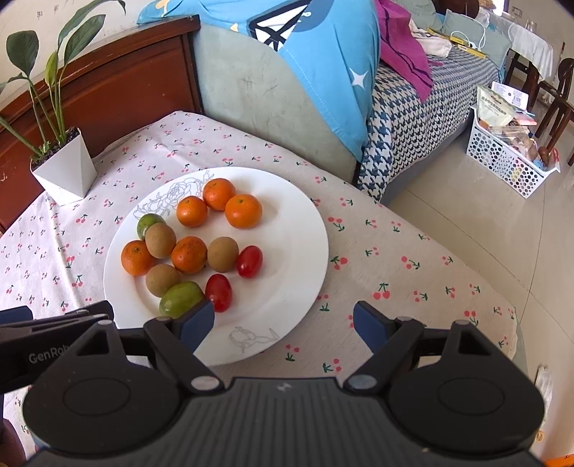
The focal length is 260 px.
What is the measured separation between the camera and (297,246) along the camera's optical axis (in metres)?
0.225

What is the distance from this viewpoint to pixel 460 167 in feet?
2.803

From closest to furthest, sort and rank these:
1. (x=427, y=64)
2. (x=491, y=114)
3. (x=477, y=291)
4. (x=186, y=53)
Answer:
1. (x=477, y=291)
2. (x=186, y=53)
3. (x=427, y=64)
4. (x=491, y=114)

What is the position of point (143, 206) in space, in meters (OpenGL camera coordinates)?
(-0.148, 0.038, -0.255)

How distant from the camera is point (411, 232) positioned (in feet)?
0.792

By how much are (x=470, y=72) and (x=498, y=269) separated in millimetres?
706

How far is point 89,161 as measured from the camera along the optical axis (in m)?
0.301

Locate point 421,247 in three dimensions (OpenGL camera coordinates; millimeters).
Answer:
(132, -6, -231)

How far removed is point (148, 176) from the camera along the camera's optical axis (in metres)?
0.314

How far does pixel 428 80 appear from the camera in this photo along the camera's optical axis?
1.446 ft

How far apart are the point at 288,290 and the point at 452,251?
0.621m

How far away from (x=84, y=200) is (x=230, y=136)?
0.230 m

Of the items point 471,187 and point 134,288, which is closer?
point 134,288

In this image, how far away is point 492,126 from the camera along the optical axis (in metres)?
0.707

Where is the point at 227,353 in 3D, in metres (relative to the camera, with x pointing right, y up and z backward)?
(-0.037, -0.076, -0.169)

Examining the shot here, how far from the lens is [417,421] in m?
0.040

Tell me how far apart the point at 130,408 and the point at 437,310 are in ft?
0.732

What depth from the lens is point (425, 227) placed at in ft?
2.197

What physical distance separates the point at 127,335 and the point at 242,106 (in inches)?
15.69

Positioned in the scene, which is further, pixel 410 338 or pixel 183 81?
pixel 183 81

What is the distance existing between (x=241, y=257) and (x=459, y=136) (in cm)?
117.3

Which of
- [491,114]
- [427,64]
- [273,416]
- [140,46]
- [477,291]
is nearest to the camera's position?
[273,416]

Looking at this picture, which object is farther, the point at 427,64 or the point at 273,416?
the point at 427,64
